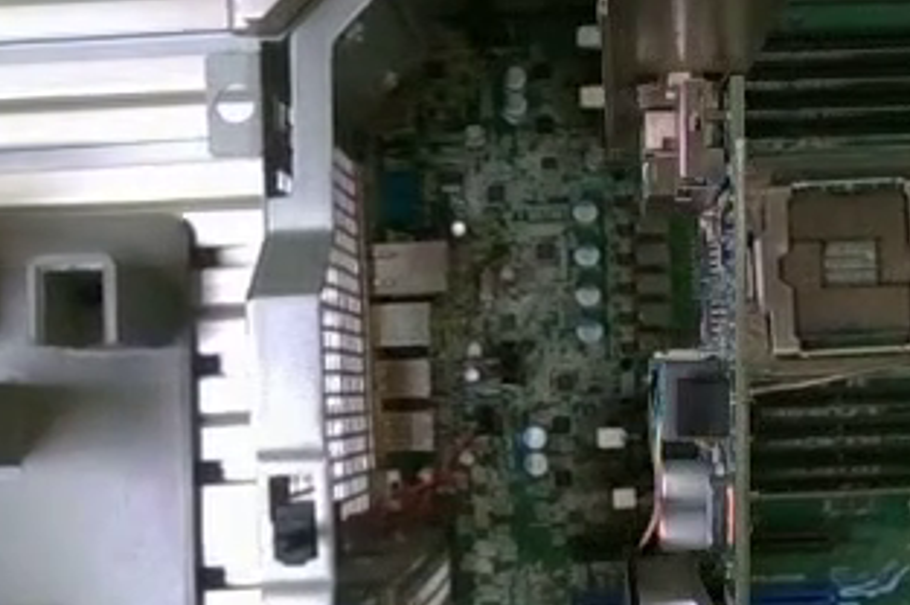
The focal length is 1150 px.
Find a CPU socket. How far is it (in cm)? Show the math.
Pixel: (864, 251)
Edge pixels: (870, 165), (873, 354)
Apparent size = √((873 - 870)² + (354 - 165)²) = 189 px
True size ≈ 6.5 cm
Depth = focal length × true size / apparent size = 1150 × 6.5 / 189 = 39.6 cm
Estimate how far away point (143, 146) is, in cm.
42.0
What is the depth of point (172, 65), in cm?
42.0
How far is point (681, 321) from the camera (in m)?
0.395
